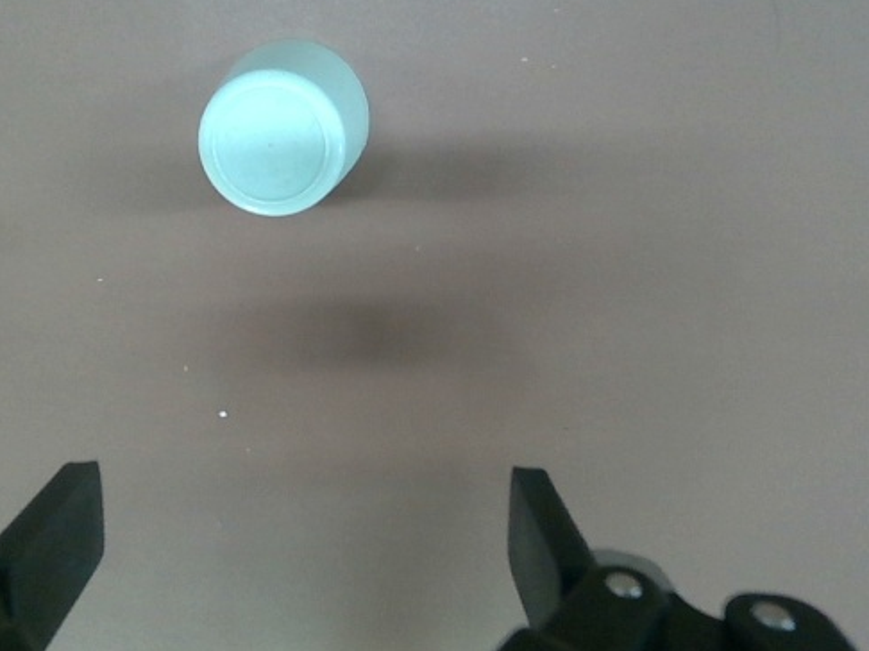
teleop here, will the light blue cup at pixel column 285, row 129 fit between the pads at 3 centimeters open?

no

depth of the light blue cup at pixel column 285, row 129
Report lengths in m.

Roughly 0.261 meters from the viewpoint.

